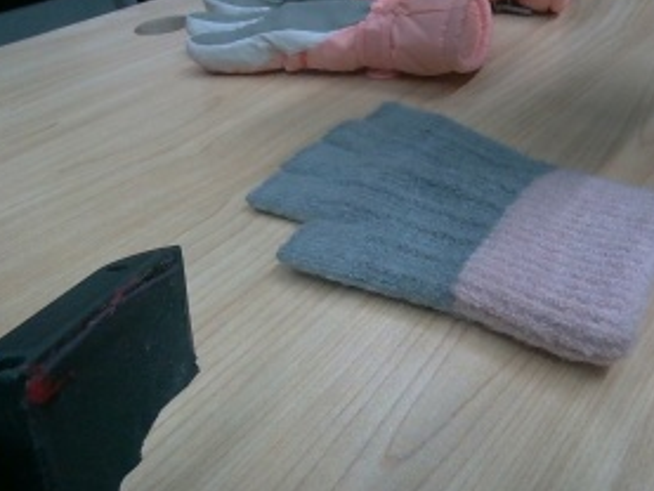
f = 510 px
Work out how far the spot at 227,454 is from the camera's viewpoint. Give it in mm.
139mm.
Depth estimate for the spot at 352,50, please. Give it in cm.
30.0cm.
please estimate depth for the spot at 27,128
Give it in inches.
12.6in.
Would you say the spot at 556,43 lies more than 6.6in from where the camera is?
Yes.
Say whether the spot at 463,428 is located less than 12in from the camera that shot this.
Yes.
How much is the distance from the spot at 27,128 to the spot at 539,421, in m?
0.319m.
